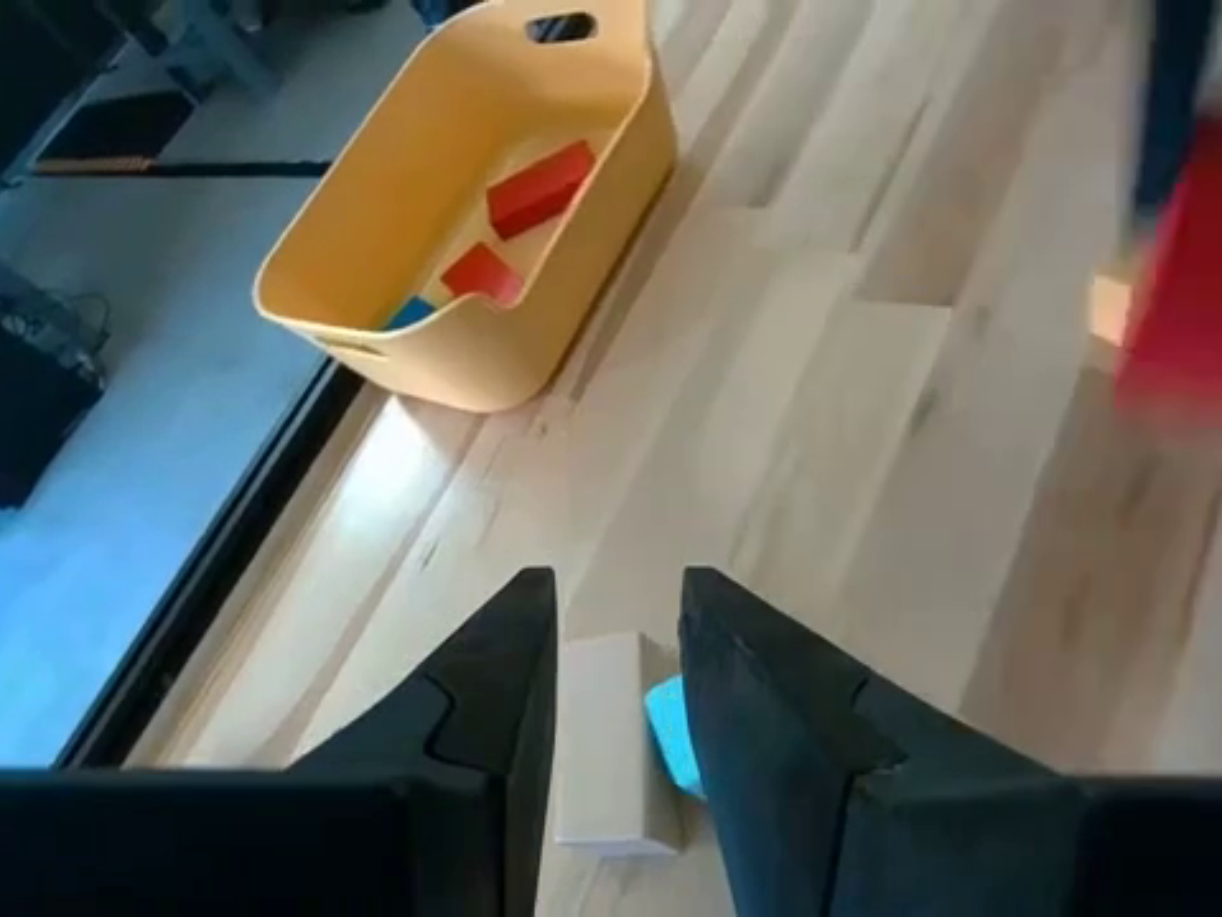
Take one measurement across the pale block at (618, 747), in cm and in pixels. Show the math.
True size ≈ 6.3 cm
Edge pixels: (618, 632), (618, 854)
Size in the image = 854 - 632 = 222 px
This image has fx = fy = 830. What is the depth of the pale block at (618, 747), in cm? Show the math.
Depth = focal length * true size / size in the image = 830 * 6.3 / 222 = 23.6 cm
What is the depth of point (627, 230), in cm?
38.6
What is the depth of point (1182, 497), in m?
0.227
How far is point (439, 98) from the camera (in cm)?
44.0
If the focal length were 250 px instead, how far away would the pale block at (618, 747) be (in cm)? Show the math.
Depth = focal length * true size / size in the image = 250 * 6.3 / 222 = 7.1 cm
